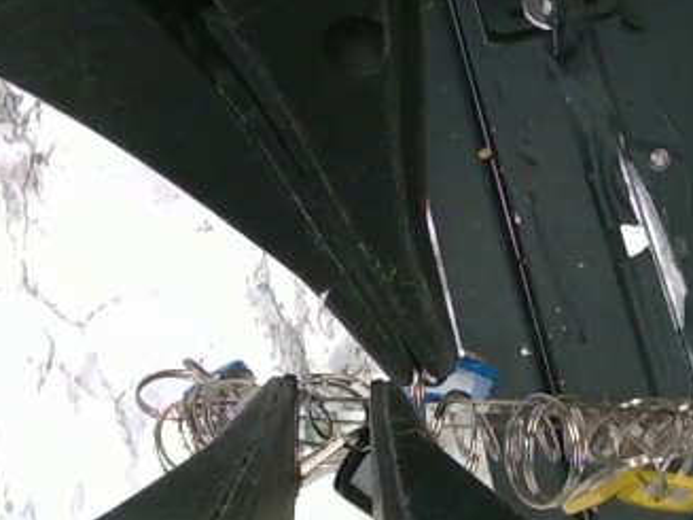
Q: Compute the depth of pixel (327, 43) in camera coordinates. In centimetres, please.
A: about 9.8 centimetres
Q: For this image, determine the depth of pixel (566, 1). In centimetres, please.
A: about 41.9 centimetres
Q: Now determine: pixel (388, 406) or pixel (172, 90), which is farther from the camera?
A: pixel (388, 406)
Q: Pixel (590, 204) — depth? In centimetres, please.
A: about 39.9 centimetres
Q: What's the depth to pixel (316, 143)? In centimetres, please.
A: about 11.1 centimetres
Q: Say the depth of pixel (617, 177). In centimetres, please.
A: about 40.2 centimetres
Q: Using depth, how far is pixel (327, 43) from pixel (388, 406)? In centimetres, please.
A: about 5.7 centimetres
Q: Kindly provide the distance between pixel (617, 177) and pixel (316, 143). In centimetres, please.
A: about 32.3 centimetres
